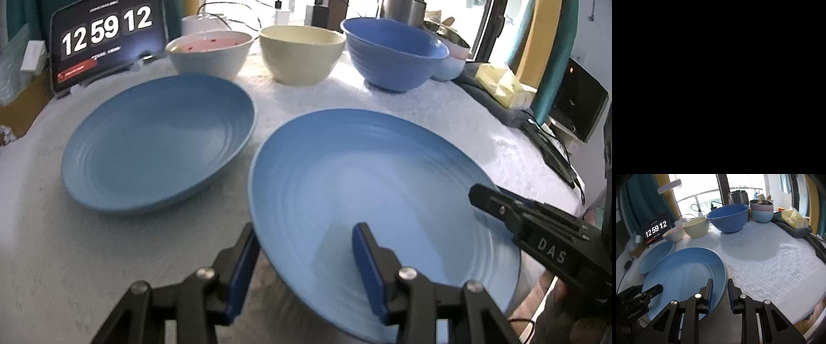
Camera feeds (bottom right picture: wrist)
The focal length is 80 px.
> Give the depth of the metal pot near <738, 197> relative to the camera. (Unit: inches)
11
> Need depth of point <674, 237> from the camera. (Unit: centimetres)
31
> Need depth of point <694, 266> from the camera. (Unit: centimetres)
18
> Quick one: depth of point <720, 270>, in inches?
6
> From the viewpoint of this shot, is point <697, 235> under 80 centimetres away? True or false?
true
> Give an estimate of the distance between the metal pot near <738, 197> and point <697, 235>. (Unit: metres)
0.25
